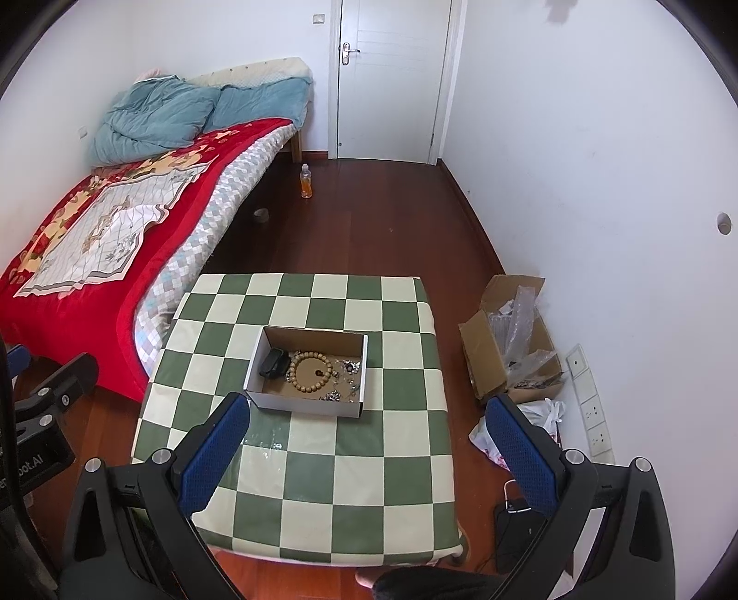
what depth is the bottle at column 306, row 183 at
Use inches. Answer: 65.2 inches
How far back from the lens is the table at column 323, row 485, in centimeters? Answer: 37.3 centimeters
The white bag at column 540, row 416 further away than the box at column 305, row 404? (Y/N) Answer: Y
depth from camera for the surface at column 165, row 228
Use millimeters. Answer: 694 millimeters
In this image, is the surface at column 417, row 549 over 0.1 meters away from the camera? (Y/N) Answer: Y
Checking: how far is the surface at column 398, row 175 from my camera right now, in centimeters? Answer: 205.6 centimeters
